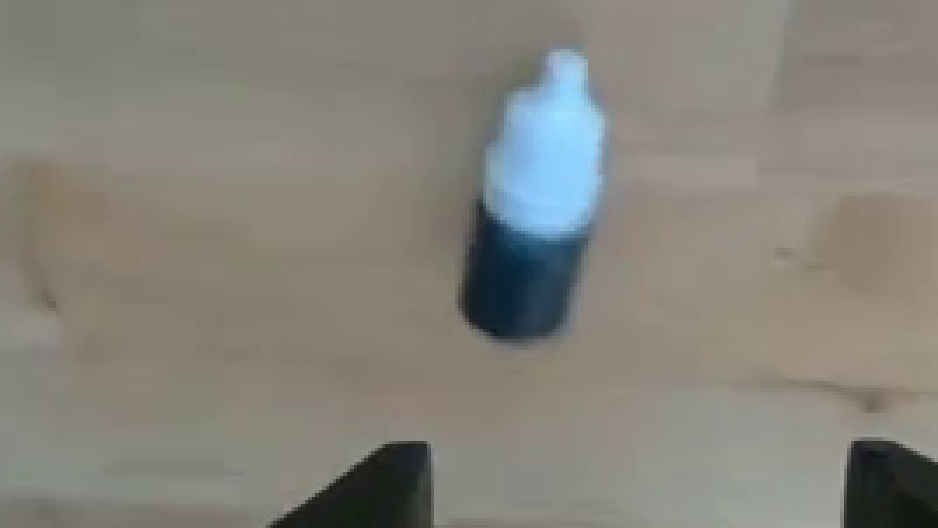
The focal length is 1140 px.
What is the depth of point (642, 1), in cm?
16.4
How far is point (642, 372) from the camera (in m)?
0.216
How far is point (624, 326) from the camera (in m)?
0.207
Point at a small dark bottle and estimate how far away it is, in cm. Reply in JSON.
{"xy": [540, 176], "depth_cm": 16.7}
